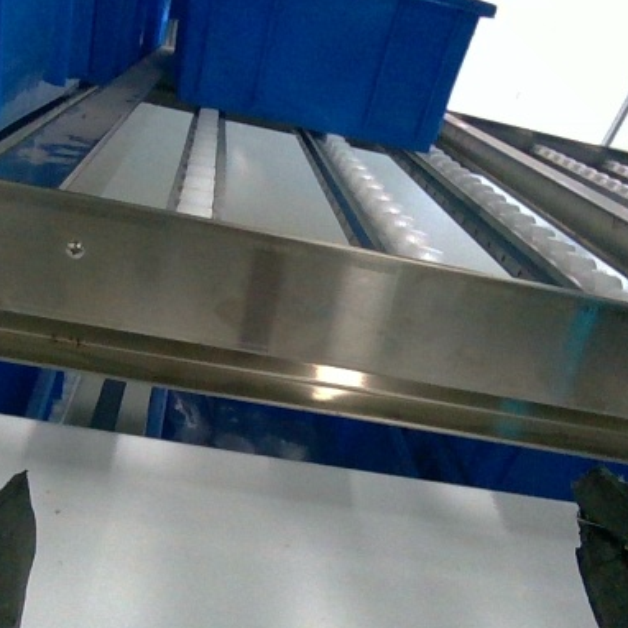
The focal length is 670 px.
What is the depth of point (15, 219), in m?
0.312
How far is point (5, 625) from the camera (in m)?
0.091
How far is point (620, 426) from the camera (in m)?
0.396
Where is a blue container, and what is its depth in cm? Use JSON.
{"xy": [290, 38], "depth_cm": 73.7}
